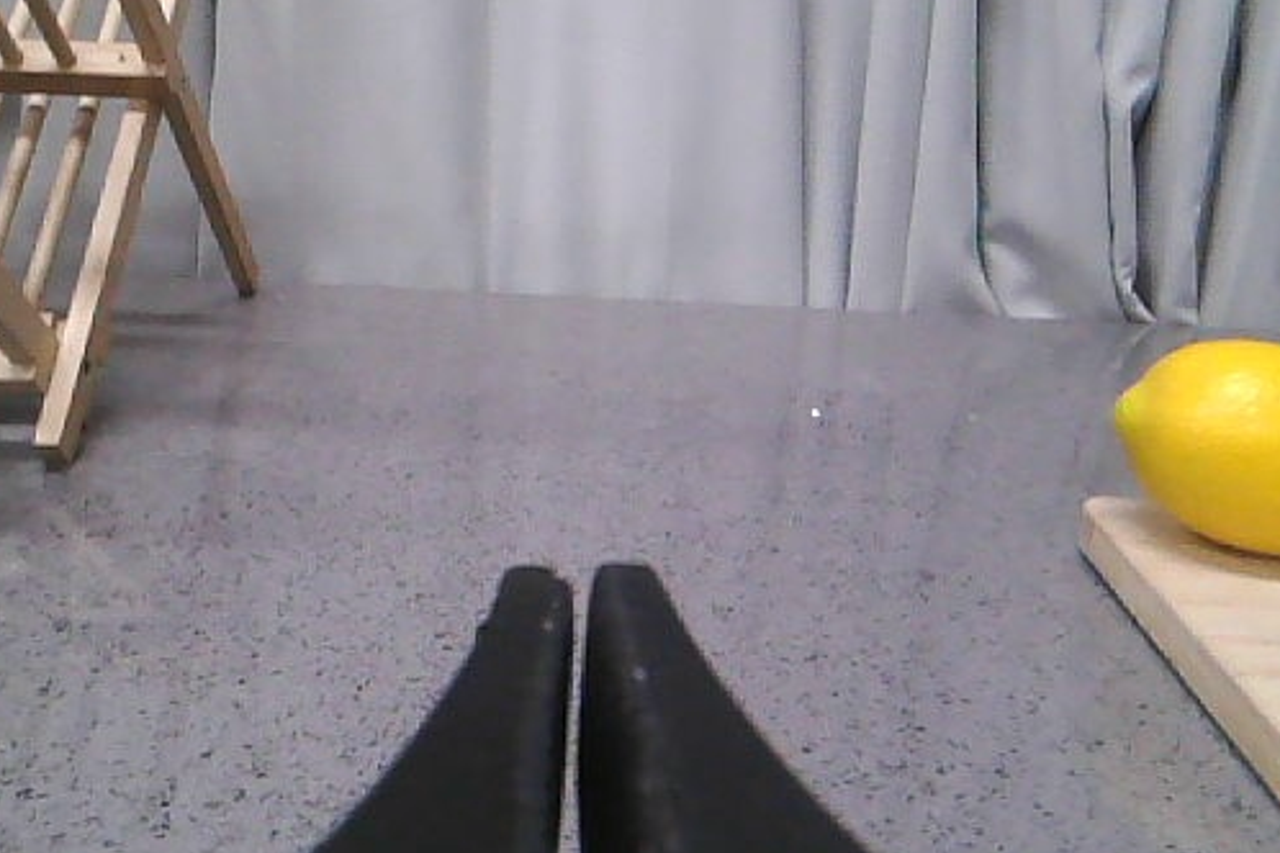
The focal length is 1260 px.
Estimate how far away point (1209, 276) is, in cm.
76.2
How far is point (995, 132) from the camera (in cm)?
75.1
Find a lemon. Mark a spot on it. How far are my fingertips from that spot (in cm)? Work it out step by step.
Where the fingertips would meet: at (577, 656), depth ~ 11.6 cm
Lemon: at (1263, 443), depth ~ 37.3 cm
Forward = object depth - fingertip depth = 37.3 - 11.6 = 25.7 cm
Right of the fingertips ~ 19.9 cm
Down from the fingertips ~ 1.0 cm
Total distance = sqrt(forward**2 + right**2 + down**2) = sqrt(25.7**2 + 19.9**2 + 1.0**2) = 32.5 cm
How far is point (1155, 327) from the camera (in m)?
0.753
